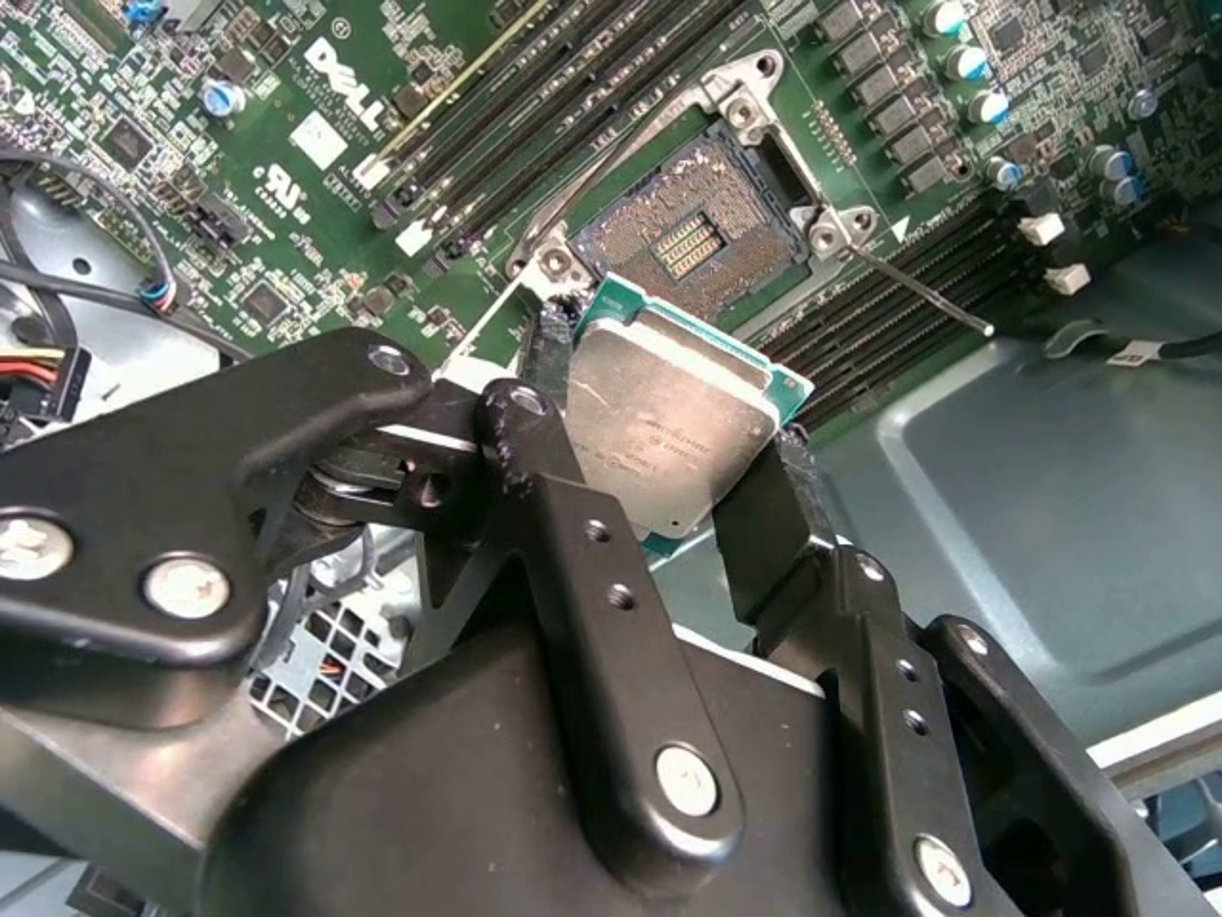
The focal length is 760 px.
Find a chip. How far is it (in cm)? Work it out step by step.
Position in the image: (659, 426)
Endpoints: (569, 365), (747, 469)
Span in pixels = sqrt((747 - 569)**2 + (469 - 365)**2) = 206 px
Real span ~ 4.2 cm
Distance from the camera = focal length * real span / span in pixels = 760 * 4.2 / 206 = 15.5 cm
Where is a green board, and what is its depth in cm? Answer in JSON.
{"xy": [289, 134], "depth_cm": 22.4}
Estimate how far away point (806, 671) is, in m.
0.101
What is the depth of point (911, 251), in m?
0.241
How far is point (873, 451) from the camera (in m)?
0.260
